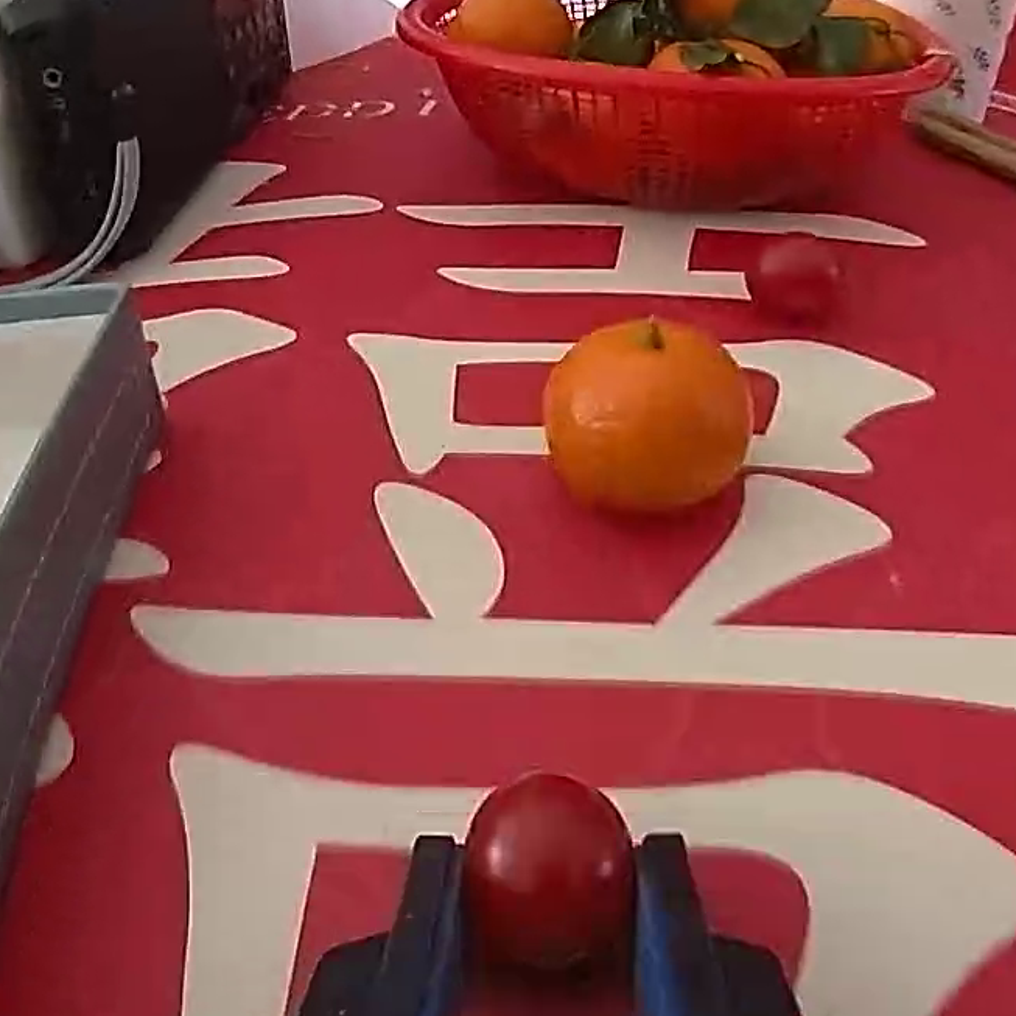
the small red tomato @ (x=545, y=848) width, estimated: 2.0 centimetres
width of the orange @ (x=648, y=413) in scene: 3.6 centimetres
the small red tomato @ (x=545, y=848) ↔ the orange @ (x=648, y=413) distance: 7.7 centimetres
